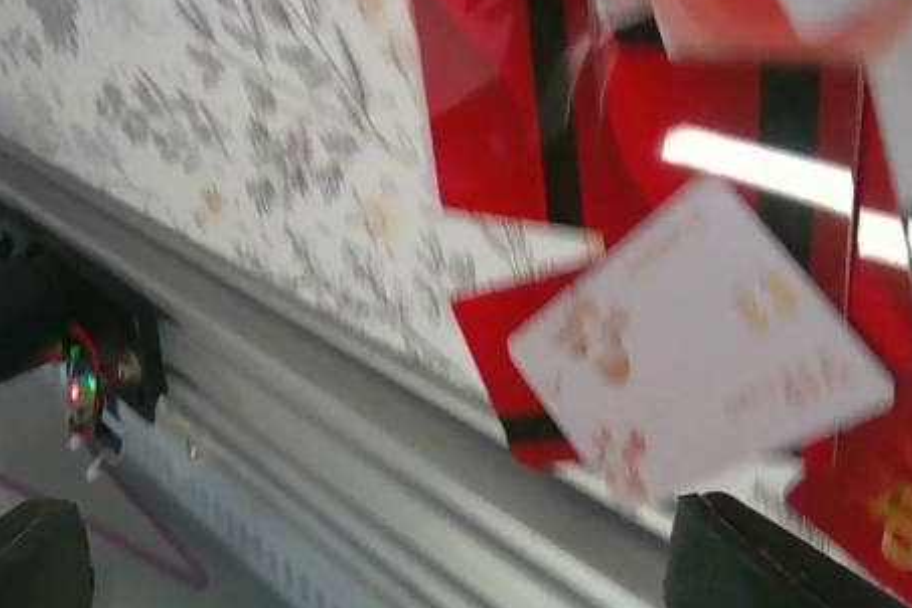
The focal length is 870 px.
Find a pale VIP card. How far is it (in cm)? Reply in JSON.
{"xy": [695, 365], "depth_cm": 19.2}
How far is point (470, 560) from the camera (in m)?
0.28
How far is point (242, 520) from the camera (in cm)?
40.2
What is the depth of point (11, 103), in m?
0.47
